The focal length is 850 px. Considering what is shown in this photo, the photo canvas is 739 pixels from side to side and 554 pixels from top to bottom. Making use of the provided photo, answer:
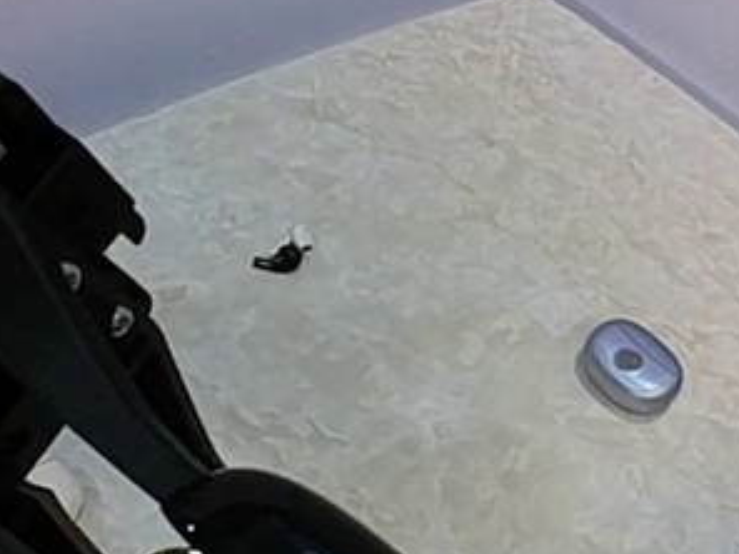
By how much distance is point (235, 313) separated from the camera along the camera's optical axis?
516 millimetres

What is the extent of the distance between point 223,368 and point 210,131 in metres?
0.221

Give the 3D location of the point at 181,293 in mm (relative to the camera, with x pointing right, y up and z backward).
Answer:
(-118, -10, -526)

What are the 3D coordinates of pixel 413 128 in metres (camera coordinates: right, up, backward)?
(0.033, 0.113, -0.644)

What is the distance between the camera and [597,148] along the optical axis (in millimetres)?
639

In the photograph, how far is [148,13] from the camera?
2.113 feet

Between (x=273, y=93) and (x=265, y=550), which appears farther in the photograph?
(x=273, y=93)

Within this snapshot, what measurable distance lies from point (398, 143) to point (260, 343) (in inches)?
8.21

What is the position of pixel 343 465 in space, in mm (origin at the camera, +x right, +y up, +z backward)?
(-14, -101, -451)

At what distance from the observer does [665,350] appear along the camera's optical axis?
479 mm

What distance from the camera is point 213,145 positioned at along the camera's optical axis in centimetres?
62.0

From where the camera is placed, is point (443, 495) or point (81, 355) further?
point (443, 495)

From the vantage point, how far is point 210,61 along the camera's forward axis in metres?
0.713

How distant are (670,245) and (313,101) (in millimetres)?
295

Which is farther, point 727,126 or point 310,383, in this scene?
point 727,126

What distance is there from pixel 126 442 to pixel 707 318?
480 mm

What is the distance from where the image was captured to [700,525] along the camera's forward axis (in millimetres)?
431

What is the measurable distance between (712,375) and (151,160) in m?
0.416

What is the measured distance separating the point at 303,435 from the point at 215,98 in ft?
1.031

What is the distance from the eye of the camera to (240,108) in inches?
25.69

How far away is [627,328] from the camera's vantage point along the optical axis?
490 mm

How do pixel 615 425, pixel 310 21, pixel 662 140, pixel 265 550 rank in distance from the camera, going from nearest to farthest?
pixel 265 550 < pixel 615 425 < pixel 662 140 < pixel 310 21

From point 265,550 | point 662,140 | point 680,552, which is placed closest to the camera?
point 265,550
